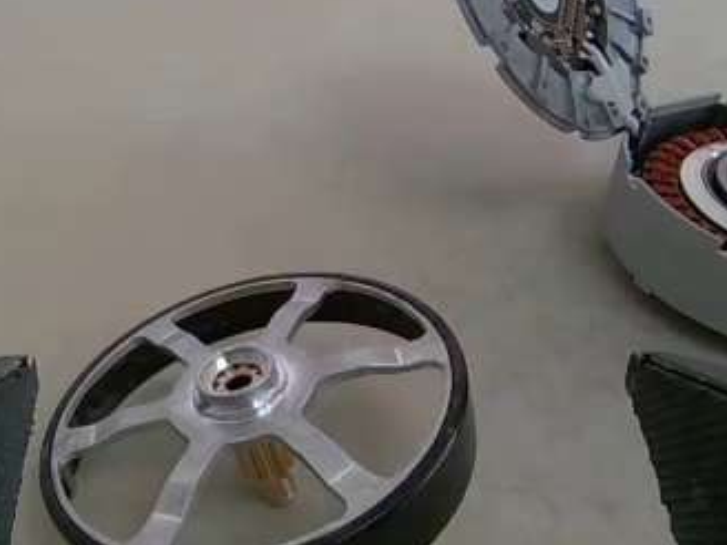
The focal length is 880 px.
Looking through the camera, the spoked rotor near (258,446) is about 14.6cm away.
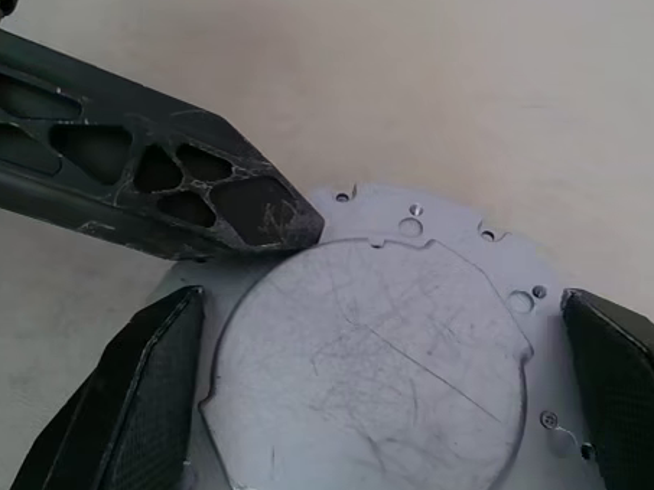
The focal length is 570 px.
Looking through the camera, the motor housing near (371,412) is about 8.9cm away.
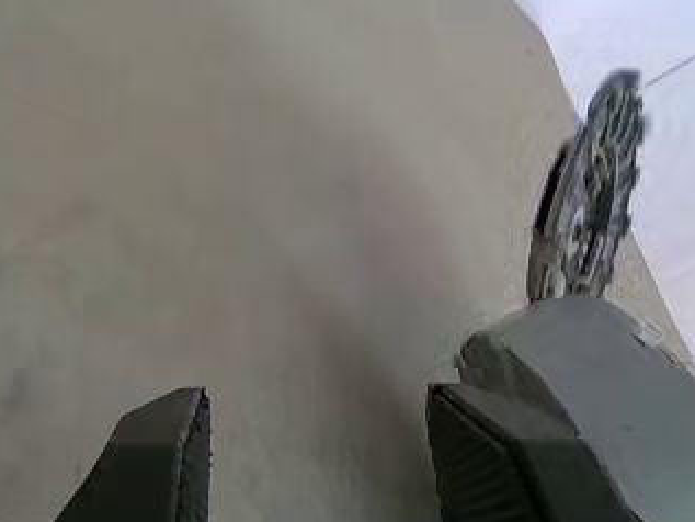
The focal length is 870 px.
Looking through the camera, the lid near (588,205) is about 24.7cm away.
